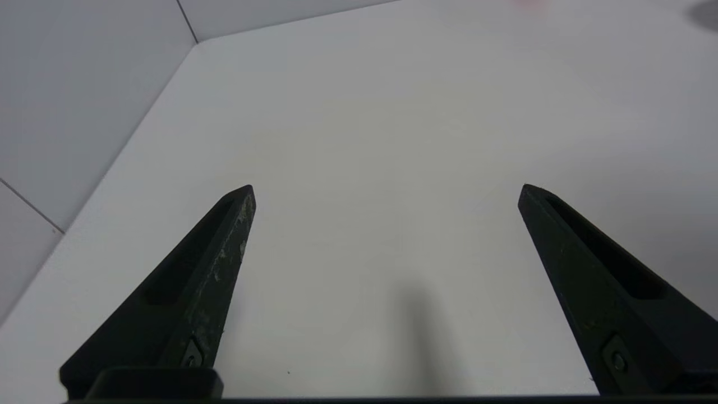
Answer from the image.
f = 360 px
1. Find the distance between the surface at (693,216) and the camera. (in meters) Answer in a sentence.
Measured from the camera, the surface at (693,216) is 0.208 meters away.
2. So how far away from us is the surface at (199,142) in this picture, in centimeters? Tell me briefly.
The surface at (199,142) is at a depth of 35.8 centimeters.
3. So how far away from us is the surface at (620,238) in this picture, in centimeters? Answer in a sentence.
The z-distance from the camera to the surface at (620,238) is 20.7 centimeters.
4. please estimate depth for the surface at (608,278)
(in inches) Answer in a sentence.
From the lens, the surface at (608,278) is about 3.1 inches away.
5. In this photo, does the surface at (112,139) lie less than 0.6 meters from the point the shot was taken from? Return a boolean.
True
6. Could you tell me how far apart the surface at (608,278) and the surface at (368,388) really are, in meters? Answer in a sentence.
The vector from the surface at (608,278) to the surface at (368,388) has a length of 0.134 meters.
